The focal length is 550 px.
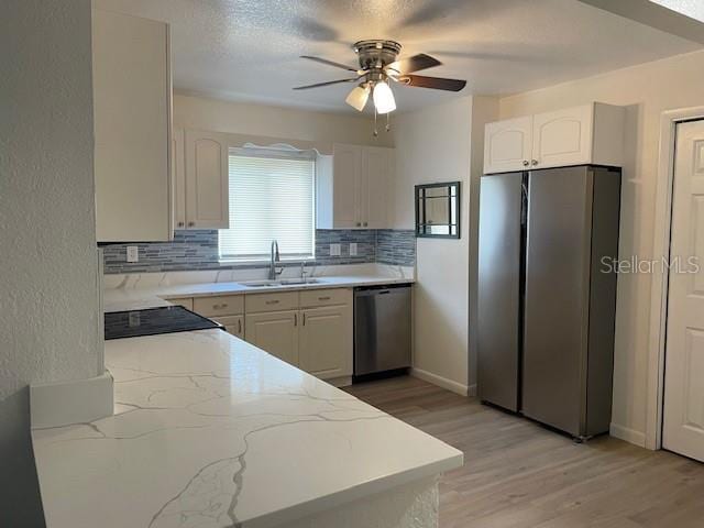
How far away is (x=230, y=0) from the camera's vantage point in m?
2.32

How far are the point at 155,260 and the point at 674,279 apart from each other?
3564 mm

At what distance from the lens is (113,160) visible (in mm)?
1499

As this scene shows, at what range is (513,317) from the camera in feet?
12.3

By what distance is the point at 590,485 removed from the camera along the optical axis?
9.43 feet

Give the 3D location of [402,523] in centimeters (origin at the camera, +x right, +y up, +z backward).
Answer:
(10, -52, -110)

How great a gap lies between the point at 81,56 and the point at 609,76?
3.24 metres

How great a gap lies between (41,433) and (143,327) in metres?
1.29

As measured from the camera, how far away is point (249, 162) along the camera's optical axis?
4660mm

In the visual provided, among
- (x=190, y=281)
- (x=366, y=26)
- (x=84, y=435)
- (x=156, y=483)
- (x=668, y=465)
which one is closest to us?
(x=156, y=483)

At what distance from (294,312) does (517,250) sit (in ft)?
5.71

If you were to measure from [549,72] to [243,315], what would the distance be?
8.75 feet

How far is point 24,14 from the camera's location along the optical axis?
121 cm

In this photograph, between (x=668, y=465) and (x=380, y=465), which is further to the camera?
(x=668, y=465)

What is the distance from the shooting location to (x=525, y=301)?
366 cm

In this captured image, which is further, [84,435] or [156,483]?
[84,435]

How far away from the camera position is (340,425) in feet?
4.21

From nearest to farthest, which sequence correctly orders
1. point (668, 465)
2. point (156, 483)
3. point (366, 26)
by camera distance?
point (156, 483), point (366, 26), point (668, 465)

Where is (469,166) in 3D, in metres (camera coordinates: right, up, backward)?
(0.90, 0.75, -4.20)

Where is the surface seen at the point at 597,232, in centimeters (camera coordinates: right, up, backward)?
(150, 19, -334)

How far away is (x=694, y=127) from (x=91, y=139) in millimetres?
3116

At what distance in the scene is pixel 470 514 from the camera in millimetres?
2596

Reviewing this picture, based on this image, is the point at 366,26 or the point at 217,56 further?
the point at 217,56
